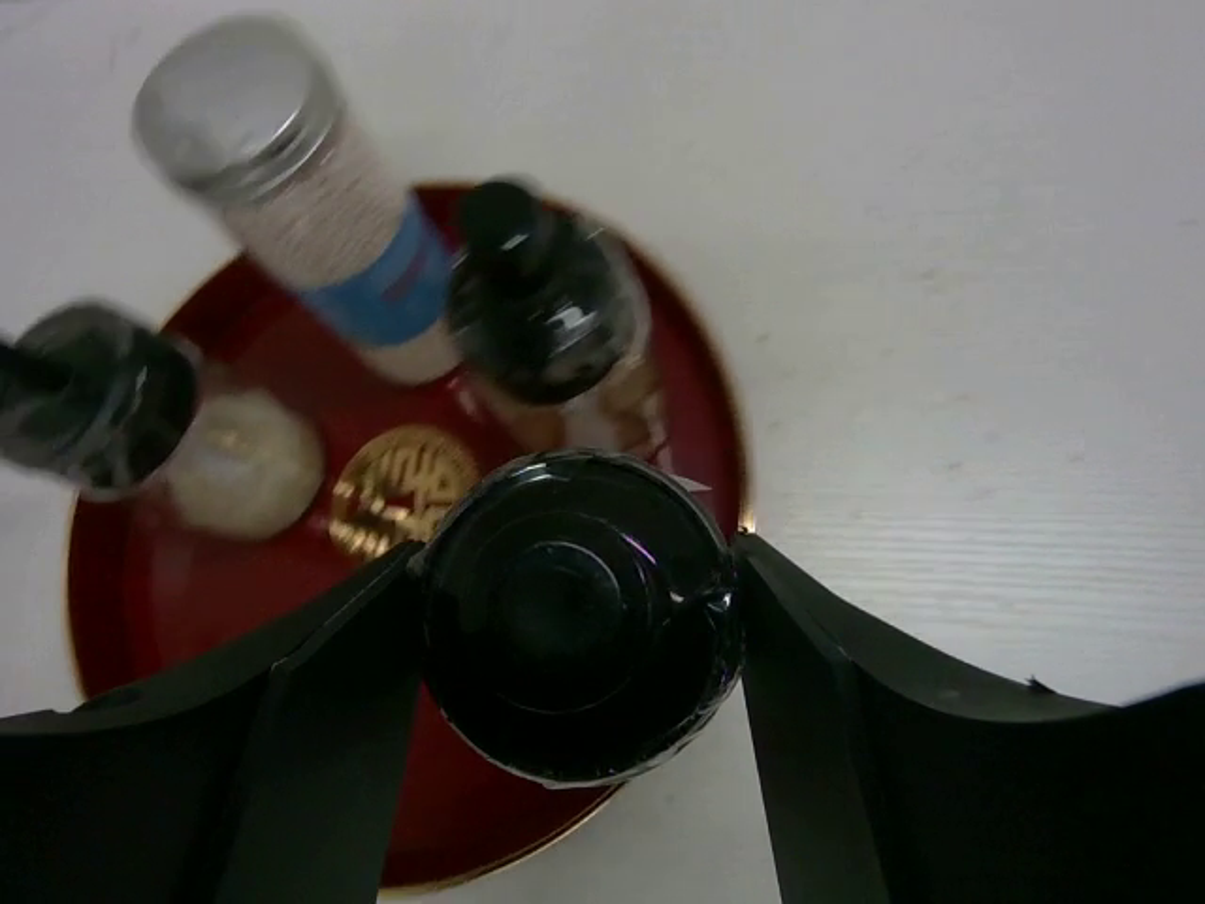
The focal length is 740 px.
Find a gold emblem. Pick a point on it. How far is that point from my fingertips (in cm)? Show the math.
Where the fingertips would meet: pixel (580, 554), depth ≈ 14.9 cm
Gold emblem: pixel (400, 484), depth ≈ 33.2 cm
Ahead = object depth - fingertip depth = 33.2 - 14.9 = 18.3 cm
Right of the fingertips ≈ -8.7 cm
Down from the fingertips ≈ -0.7 cm
Straight-line distance = √(ahead² + right² + down²) = √(18.3² + (-8.7)² + (-0.7)²) = 20.3 cm
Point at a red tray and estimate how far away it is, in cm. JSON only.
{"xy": [160, 594], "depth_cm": 33.7}
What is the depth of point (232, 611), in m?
0.329
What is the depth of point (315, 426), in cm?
35.0
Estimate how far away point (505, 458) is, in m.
0.329
